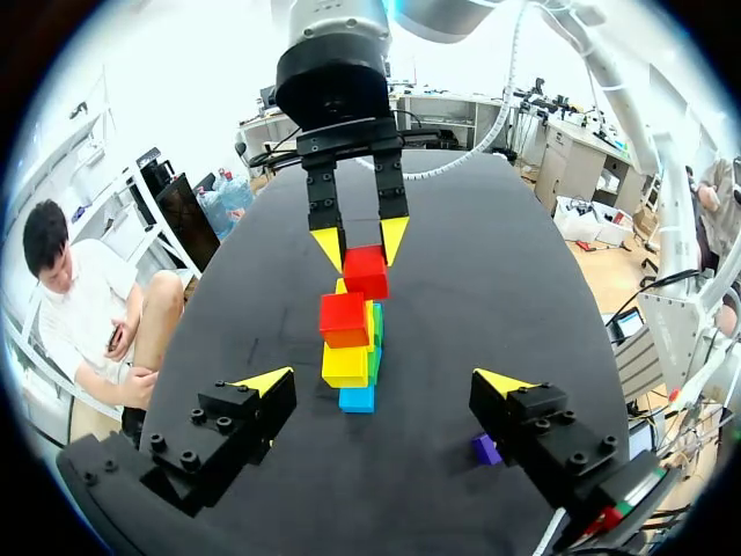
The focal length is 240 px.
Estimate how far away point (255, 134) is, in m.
2.260
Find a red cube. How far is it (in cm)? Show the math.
Location: (343, 321)
Opposite edges: (341, 294), (345, 346)
Size in the image = sqrt((345 - 341)^2 + (346 - 294)^2) = 52 px
Physical size ≈ 3.7 cm
Depth = focal length * physical size / size in the image = 240 * 3.7 / 52 = 17.1 cm
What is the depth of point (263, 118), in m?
1.928
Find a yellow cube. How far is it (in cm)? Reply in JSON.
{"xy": [343, 365], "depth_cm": 16.7}
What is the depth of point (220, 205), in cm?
160.2
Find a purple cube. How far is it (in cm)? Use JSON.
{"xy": [484, 446], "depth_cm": 16.6}
